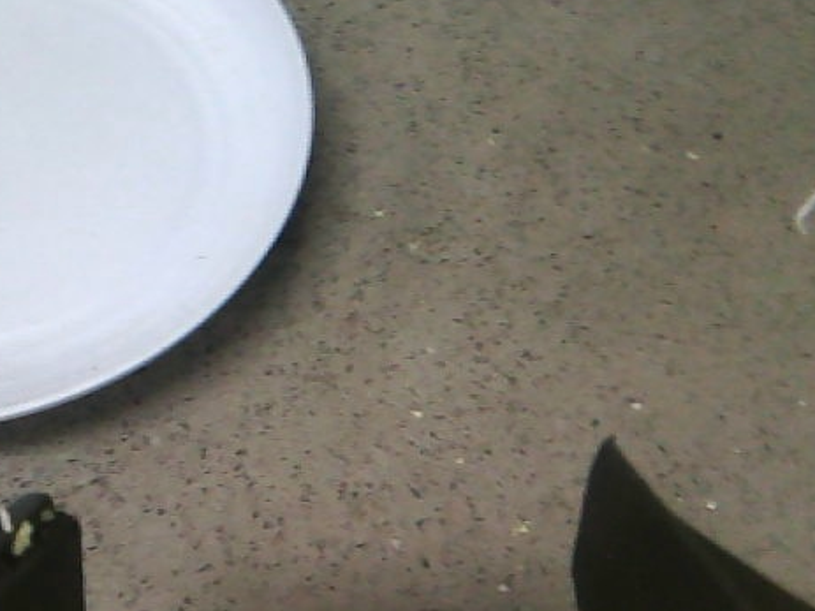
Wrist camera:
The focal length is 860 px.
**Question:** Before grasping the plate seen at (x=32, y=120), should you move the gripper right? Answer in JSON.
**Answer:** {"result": false}

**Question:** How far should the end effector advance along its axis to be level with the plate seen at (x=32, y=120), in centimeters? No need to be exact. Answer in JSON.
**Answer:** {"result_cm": 21}

